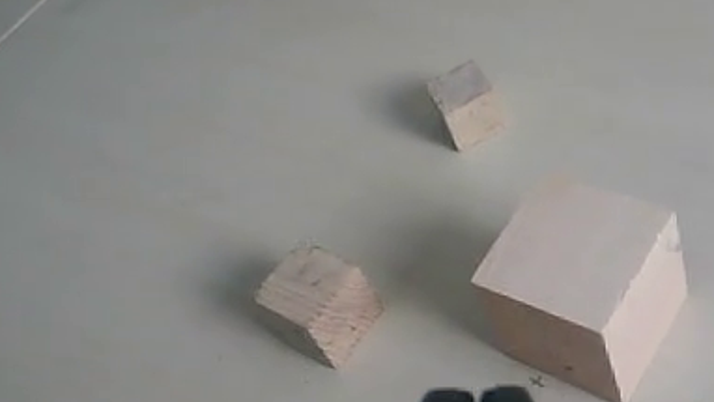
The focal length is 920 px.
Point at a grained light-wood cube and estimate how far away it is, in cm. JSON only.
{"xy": [578, 283], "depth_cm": 46.2}
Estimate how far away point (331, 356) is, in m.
0.554
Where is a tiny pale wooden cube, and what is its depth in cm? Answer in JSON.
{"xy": [466, 101], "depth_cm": 63.1}
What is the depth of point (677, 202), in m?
0.578
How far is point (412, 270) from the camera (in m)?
0.599
